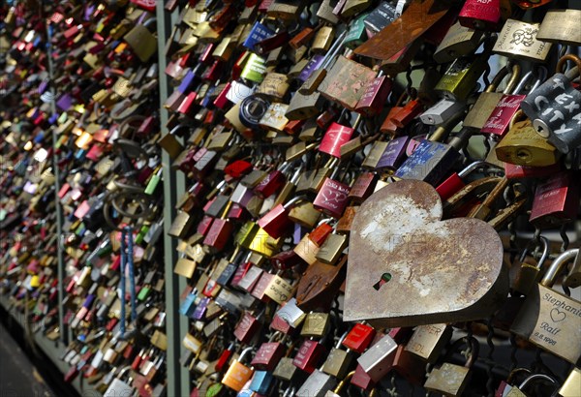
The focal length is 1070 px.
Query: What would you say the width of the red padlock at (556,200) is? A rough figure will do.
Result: 2 inches.
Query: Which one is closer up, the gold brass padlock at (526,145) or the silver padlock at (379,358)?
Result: The gold brass padlock.
